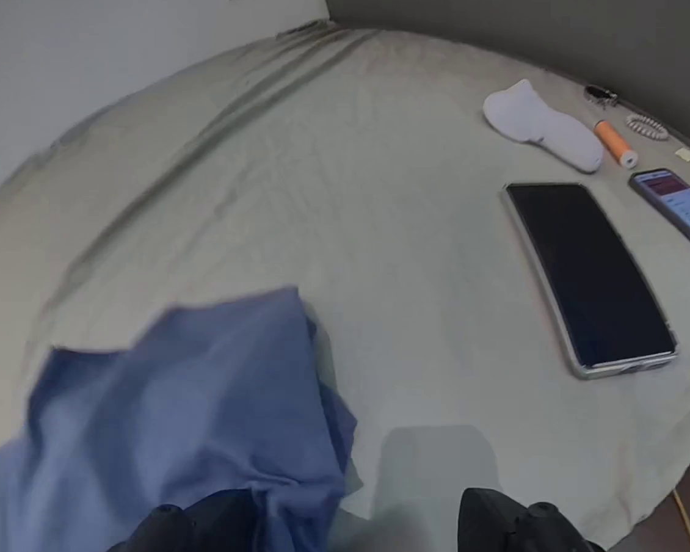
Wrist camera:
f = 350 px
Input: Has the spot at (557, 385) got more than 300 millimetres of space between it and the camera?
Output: No
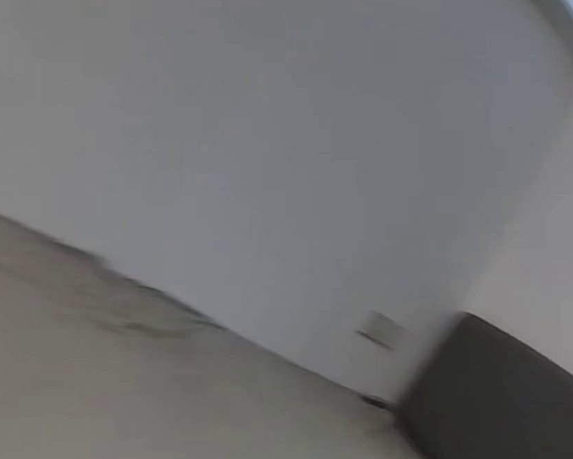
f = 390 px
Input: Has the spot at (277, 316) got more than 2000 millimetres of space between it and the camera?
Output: No
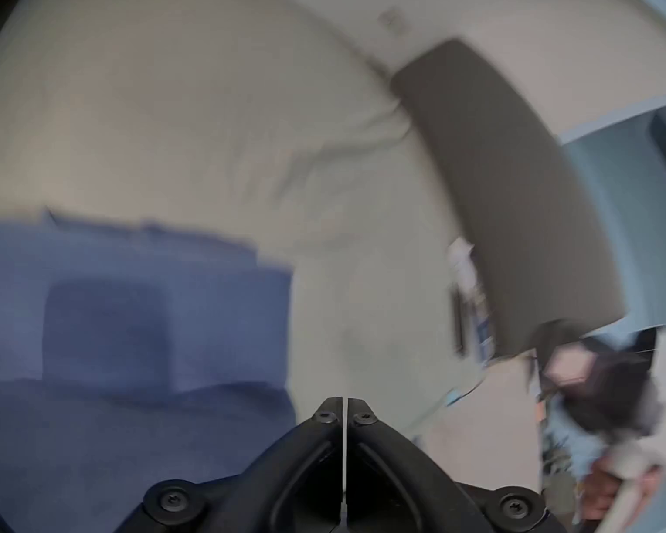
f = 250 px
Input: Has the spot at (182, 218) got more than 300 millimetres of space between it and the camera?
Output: No
